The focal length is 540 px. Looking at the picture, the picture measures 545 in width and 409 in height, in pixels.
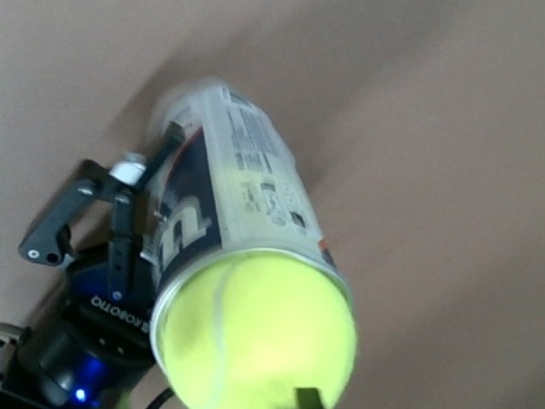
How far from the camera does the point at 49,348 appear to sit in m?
0.296

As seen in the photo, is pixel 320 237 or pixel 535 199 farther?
pixel 535 199

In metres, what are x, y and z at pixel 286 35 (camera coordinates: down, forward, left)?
(-0.111, 0.359, -0.009)

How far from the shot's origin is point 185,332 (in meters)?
0.180

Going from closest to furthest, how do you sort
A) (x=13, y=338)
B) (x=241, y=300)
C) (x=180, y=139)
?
1. (x=241, y=300)
2. (x=180, y=139)
3. (x=13, y=338)

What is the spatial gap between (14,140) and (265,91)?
17.5cm

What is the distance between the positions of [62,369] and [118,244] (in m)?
0.080

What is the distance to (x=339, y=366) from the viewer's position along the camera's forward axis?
0.185 m

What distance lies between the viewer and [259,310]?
0.576 feet

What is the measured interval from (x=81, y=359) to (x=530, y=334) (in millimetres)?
435

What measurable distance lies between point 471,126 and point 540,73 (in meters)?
0.059

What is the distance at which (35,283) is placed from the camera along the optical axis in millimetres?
418

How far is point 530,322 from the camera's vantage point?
0.529 meters

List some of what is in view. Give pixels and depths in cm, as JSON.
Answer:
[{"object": "tennis ball", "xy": [255, 349], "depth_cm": 17.4}]

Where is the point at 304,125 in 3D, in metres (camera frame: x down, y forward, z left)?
(-0.056, 0.392, -0.023)

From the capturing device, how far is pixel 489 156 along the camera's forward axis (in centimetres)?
43.0

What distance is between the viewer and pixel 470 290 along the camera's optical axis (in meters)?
0.496

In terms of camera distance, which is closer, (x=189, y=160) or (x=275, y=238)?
(x=275, y=238)
